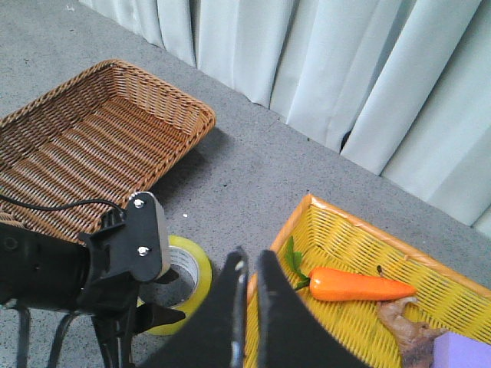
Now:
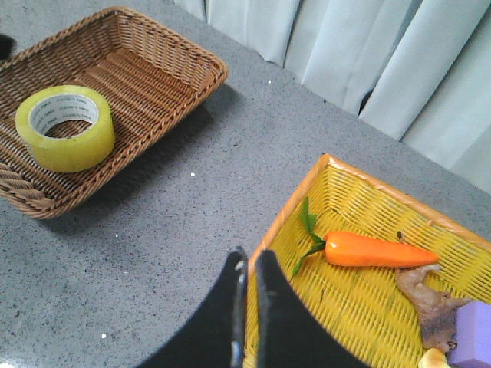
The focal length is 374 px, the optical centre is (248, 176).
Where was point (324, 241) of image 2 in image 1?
[309, 278]
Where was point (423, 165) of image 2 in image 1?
[402, 199]
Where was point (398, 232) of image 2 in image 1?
[378, 266]
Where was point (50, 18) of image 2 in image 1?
[49, 69]
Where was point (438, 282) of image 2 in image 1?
[417, 312]
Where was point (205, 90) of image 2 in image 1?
[195, 136]
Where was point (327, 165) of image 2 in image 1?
[310, 205]
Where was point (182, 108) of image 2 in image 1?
[175, 155]
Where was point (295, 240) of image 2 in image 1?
hidden
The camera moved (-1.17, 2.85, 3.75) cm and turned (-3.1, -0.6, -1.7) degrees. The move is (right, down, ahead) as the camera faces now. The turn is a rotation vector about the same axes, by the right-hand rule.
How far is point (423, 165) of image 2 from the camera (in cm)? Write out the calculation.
Match in image 1: (402, 199)
Lens distortion: small
Corrected for the turn = (402, 199) rotated by (3.1, 0.6, 1.7) degrees = (406, 183)
Parallax in y = 183 - 165 = 18 px
Pixels from centre = 183 - 176 = 7 px
Depth = (focal length · move down - pixels from centre · move ahead) / parallax = (374 · 2.85 - 7 · 3.75) / 18 = (1065.9 - 26.25) / 18 = 1039.65 / 18 = 57.8 cm
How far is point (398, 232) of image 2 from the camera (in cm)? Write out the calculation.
Match in image 1: (378, 266)
Lens distortion: small
Corrected for the turn = (378, 266) rotated by (3.1, 0.6, 1.7) degrees = (378, 249)
Parallax in x = 378 - 398 = -20 px
Pixels from centre = 378 - 248 = 130 px
Depth = (focal length · move right - pixels from centre · move ahead) / parallax = (374 · (-1.17) - 130 · 3.75) / (-20) = (-437.58 - 487.5) / (-20) = -925.08 / (-20) = 46.3 cm
